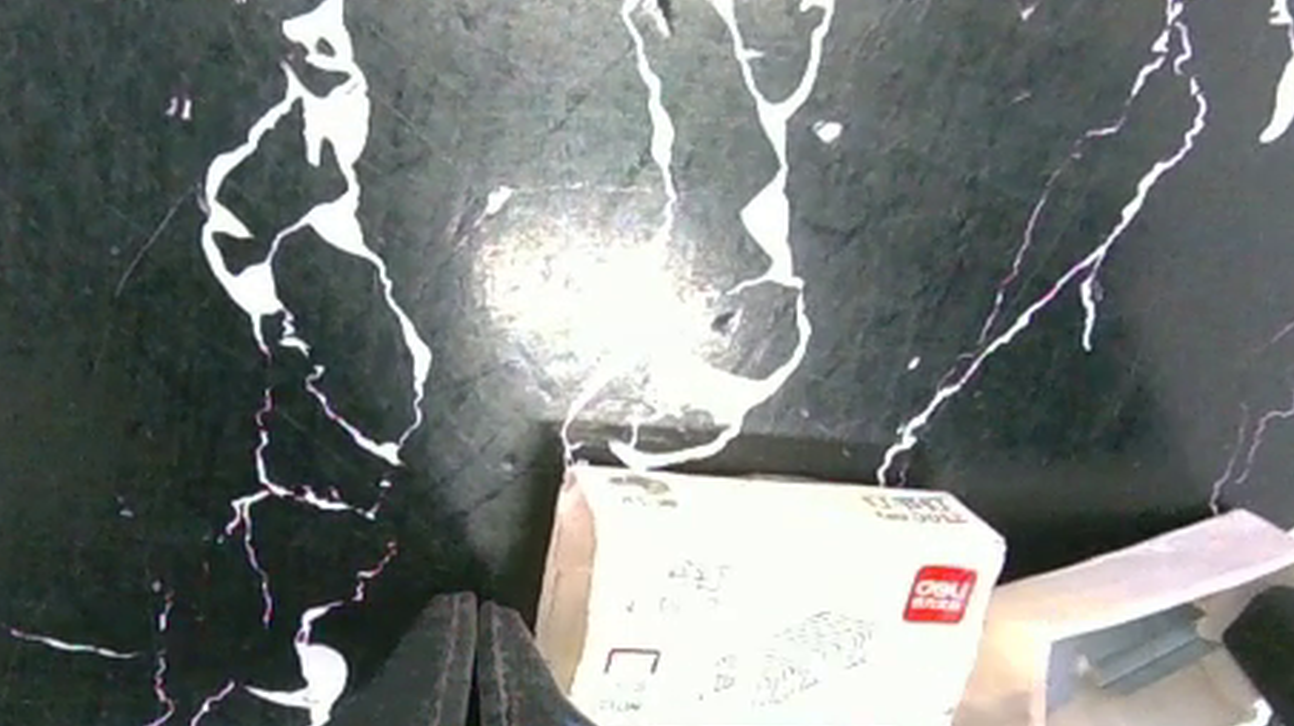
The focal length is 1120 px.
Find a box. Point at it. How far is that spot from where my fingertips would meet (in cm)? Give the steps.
Where the fingertips would meet: pixel (473, 629), depth ≈ 14.9 cm
Box: pixel (709, 604), depth ≈ 13.5 cm
Ahead = object depth - fingertip depth = 13.5 - 14.9 = -1.4 cm
Right of the fingertips ≈ 2.9 cm
Down from the fingertips ≈ -0.5 cm
Straight-line distance = sqrt(ahead^2 + right^2 + down^2) = sqrt((-1.4)^2 + 2.9^2 + (-0.5)^2) = 3.3 cm
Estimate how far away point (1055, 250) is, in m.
0.14
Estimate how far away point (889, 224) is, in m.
0.14
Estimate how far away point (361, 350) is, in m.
0.13
